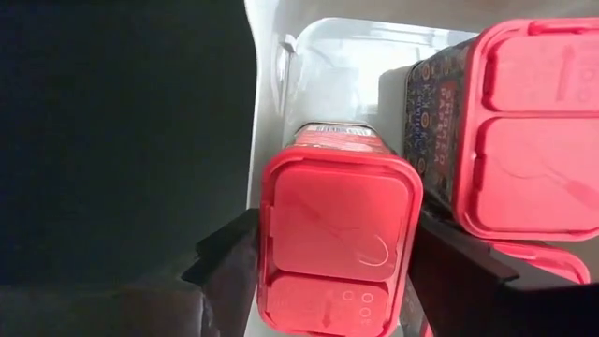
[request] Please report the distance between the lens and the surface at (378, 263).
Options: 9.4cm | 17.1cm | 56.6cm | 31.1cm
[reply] 9.4cm
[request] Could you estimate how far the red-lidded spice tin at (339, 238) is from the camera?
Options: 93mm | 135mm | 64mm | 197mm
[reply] 93mm
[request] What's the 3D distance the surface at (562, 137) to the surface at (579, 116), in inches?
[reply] 0.3in
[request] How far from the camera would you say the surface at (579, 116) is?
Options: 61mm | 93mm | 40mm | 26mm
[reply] 93mm
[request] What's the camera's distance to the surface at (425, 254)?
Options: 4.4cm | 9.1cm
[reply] 9.1cm
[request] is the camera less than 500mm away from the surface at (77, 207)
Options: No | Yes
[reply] Yes
